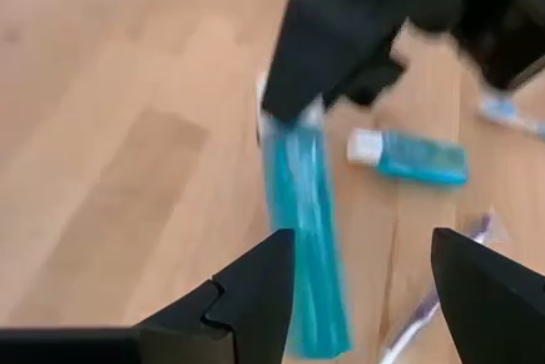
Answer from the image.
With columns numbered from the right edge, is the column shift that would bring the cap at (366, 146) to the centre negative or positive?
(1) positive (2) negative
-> 1
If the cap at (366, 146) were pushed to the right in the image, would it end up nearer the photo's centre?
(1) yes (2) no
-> 2
